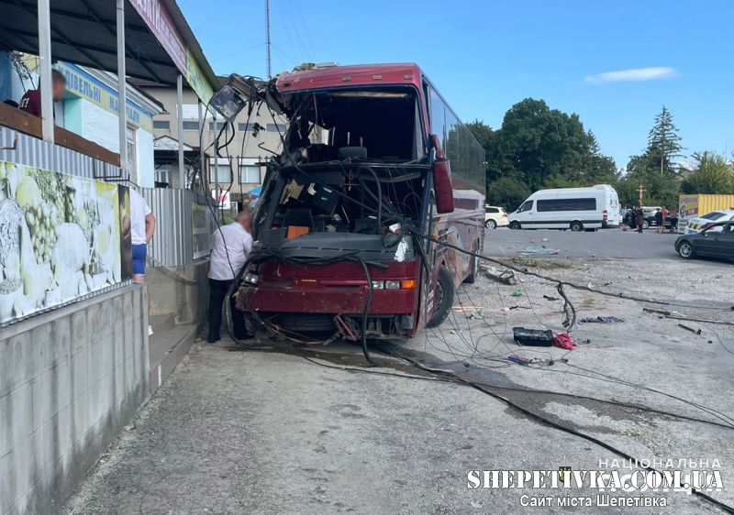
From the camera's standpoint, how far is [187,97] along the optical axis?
19562 millimetres

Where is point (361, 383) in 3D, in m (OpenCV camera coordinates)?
(-0.06, 1.25, 6.13)

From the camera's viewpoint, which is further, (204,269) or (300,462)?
(204,269)

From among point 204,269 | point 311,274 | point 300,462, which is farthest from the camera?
point 204,269

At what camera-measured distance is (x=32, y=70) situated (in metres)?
8.73

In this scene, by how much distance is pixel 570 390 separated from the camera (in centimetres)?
603

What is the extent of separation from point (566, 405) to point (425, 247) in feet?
8.29

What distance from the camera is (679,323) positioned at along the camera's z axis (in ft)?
31.0

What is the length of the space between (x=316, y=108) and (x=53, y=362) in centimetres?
565

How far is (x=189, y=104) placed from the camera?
2488 cm

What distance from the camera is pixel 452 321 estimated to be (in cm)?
958

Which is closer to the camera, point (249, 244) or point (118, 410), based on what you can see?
point (118, 410)

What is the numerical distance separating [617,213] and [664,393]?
35.9 m

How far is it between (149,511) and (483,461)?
2202mm

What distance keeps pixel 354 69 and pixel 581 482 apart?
5592mm

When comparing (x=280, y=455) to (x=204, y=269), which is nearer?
(x=280, y=455)

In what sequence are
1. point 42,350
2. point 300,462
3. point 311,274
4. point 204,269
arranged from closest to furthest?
point 42,350 → point 300,462 → point 311,274 → point 204,269

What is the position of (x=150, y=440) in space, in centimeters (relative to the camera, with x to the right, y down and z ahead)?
(-158, 134, 453)

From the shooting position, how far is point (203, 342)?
25.1ft

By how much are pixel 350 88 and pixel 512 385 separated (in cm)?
405

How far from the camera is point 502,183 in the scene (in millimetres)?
61125

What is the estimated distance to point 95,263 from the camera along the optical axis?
4316mm

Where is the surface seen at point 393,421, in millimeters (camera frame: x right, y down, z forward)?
(215, 1347, 5078)
